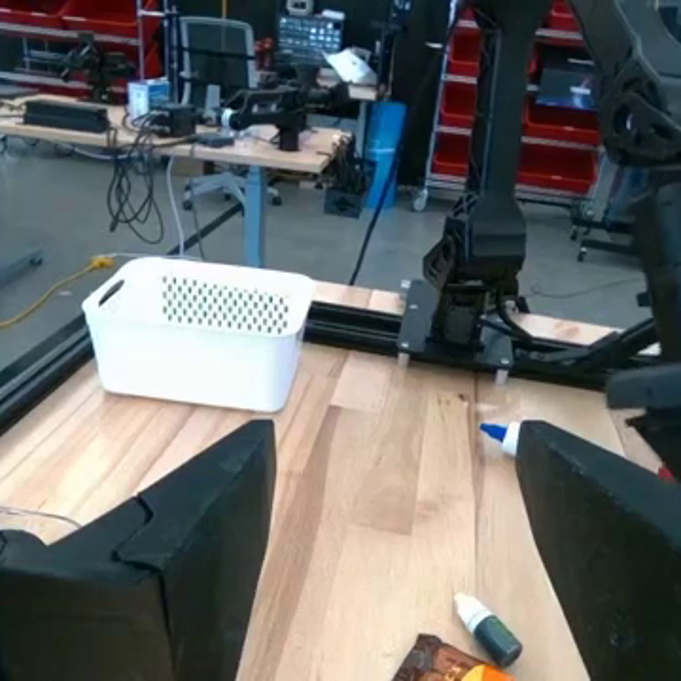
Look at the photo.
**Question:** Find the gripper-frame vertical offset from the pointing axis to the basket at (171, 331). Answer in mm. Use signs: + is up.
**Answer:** -112

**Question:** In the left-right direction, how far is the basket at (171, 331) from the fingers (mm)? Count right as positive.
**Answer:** -161

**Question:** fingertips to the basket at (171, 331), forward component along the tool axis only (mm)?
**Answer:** 399

